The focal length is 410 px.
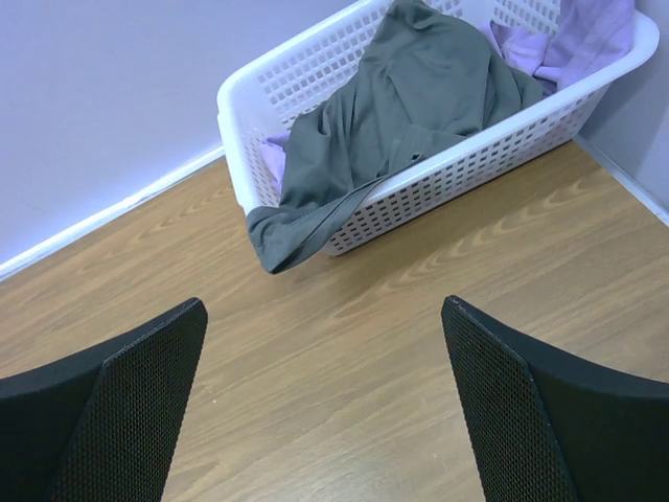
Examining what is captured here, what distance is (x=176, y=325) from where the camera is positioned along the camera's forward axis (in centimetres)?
12.4

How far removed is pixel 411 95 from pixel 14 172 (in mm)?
513

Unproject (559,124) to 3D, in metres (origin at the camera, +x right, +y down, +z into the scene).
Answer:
(0.188, -0.108, 0.344)

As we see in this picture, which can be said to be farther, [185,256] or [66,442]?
[185,256]

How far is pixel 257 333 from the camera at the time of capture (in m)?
0.410

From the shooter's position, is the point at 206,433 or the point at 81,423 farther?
the point at 206,433

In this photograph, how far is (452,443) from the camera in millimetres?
304

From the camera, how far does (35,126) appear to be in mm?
494

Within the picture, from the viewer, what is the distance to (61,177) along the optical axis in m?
0.555

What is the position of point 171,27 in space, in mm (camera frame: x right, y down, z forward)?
(-187, -255, 460)

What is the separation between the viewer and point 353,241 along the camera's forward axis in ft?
1.294

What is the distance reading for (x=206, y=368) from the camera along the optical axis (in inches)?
16.12

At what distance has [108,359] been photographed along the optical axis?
0.091m

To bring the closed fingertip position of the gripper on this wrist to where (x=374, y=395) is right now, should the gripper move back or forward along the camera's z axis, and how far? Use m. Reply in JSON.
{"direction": "forward", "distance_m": 0.192}

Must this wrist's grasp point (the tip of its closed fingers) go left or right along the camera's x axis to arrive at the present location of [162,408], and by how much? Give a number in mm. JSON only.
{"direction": "left", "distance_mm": 43}

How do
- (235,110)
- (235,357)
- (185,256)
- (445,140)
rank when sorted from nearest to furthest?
(445,140), (235,357), (235,110), (185,256)

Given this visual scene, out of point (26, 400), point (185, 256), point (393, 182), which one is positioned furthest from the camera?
point (185, 256)

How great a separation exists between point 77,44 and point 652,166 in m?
0.591

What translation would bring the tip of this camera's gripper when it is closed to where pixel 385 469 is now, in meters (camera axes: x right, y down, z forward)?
(0.042, 0.145, 0.162)

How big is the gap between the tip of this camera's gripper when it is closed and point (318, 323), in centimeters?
24.8

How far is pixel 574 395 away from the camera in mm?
66

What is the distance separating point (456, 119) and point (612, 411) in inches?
14.04

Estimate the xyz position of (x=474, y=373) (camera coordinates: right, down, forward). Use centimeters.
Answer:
(3.9, 3.4, 11.6)

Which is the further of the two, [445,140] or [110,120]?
[110,120]

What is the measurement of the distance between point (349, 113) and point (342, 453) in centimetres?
32.8

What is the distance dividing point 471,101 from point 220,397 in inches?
14.20

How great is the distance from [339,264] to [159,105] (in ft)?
1.058
